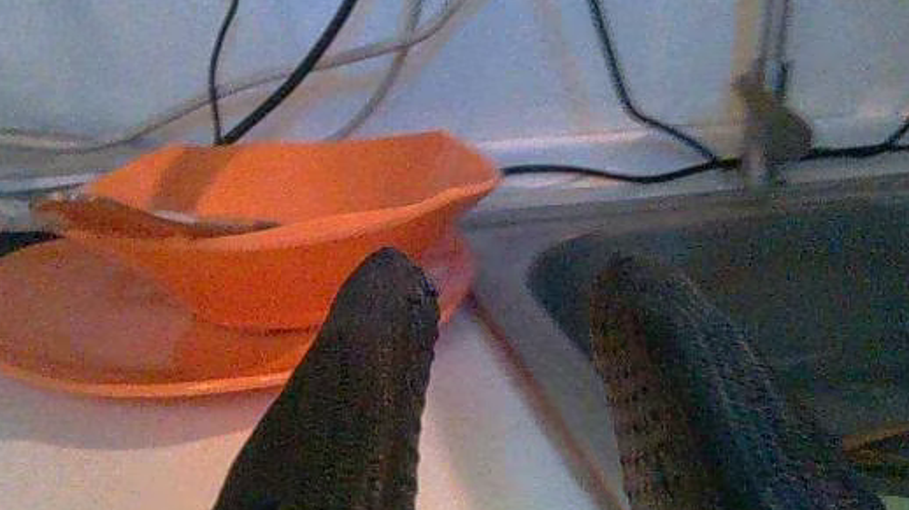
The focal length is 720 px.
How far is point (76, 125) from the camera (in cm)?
44.6
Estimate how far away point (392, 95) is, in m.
0.48
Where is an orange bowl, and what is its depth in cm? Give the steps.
Position in the image: (299, 260)
Edges: (85, 245), (451, 225)
Apparent size = √((451 - 85)² + (245 - 225)²) = 367 px
Actual size ≈ 12.6 cm
Depth = focal length · actual size / apparent size = 720 · 12.6 / 367 = 24.7 cm
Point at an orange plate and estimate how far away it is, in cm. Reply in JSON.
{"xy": [60, 316], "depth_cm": 29.9}
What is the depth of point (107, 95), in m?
0.44
